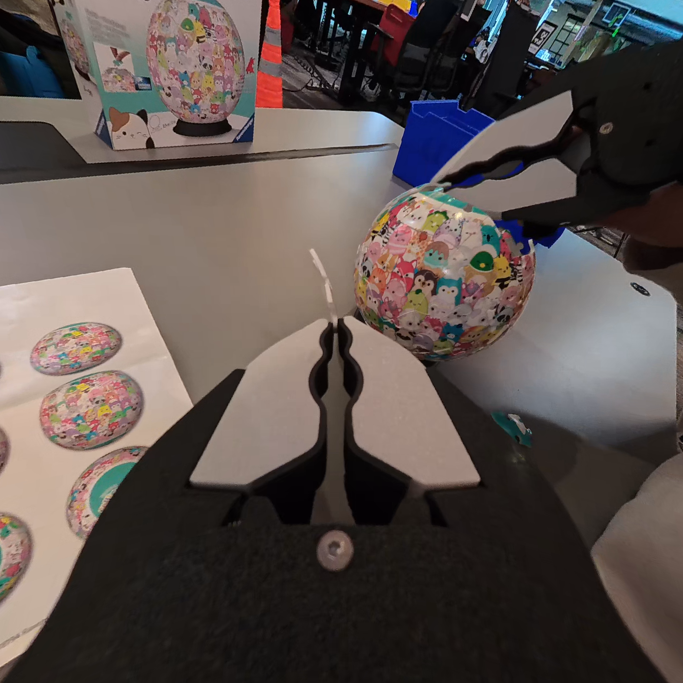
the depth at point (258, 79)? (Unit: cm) I'd say 157.7 centimetres.
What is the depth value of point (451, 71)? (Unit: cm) The camera is 307.7 centimetres from point (451, 71).
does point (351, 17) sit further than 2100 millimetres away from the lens yes
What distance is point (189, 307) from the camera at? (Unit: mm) It's 234 millimetres away.
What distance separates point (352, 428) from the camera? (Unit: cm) 7.5 centimetres, roughly.
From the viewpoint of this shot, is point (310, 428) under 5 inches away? yes
